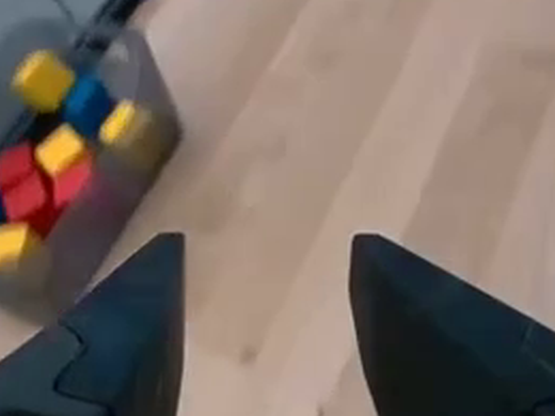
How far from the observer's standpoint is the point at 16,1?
2334 mm

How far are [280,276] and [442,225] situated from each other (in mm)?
94

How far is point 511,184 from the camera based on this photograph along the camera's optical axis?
0.394 m

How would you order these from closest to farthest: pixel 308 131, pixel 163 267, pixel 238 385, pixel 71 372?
pixel 71 372
pixel 163 267
pixel 238 385
pixel 308 131

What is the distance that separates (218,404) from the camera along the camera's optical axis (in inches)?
14.66

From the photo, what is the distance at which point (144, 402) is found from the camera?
0.075 m

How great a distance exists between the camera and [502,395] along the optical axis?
6.5 cm

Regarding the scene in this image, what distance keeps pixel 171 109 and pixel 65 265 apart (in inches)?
5.20

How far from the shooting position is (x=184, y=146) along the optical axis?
0.486m

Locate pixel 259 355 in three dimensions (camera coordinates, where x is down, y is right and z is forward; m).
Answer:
(0.079, -0.011, 0.381)

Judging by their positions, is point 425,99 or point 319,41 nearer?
point 425,99

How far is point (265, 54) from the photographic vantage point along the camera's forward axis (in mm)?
514

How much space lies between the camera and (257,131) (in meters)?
0.473

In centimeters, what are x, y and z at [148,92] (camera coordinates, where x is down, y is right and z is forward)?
(-7.6, -8.6, 44.8)

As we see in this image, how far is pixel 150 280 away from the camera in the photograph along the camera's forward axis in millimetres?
87

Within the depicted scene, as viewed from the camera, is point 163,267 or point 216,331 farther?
point 216,331

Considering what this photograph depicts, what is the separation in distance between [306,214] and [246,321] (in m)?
0.074

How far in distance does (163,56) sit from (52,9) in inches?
74.27

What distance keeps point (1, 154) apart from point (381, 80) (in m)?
0.281

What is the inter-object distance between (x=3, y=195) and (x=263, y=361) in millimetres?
224

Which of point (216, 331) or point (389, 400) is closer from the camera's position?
point (389, 400)

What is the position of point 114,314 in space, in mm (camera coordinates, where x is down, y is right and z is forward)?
(12, -18, 76)

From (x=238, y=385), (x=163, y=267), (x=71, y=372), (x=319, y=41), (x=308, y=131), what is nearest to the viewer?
(x=71, y=372)
